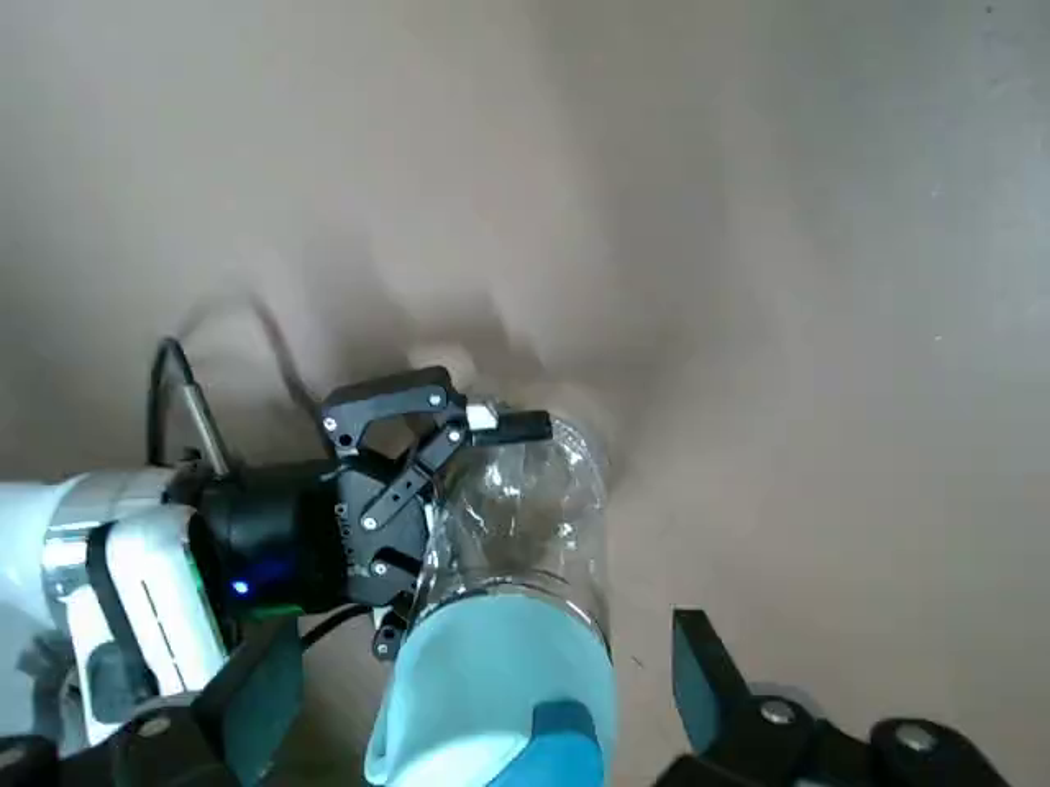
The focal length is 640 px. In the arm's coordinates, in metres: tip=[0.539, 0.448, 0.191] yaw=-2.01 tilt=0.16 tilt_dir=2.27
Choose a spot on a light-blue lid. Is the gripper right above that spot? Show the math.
Light-blue lid: at (493, 699)
Spot straight below the gripper: (529, 438)
Gap right in the image ≈ 0.001 m
Gap up in the image ≈ -0.015 m
Image right, in the arm's axes = (cos(yaw), sin(yaw)) = (cos(-2.01), sin(-2.01)) = (-0.425, -0.905)
Image up, in the arm's axes = (-sin(yaw), cos(yaw)) = (0.905, -0.425)
Move = gap right × image right + gap up × image up = 0.001 × (-0.425, -0.905) + (-0.015) × (0.905, -0.425) = (-0.014, 0.005) m
Target = tip + move = (0.539, 0.448) + (-0.014, 0.005) = (0.525, 0.453) m
Length of the move = √((-0.014)² + 0.005²) = 0.015 m
Lined up (within 0.02 m)? 0.015 < 0.02, so yes
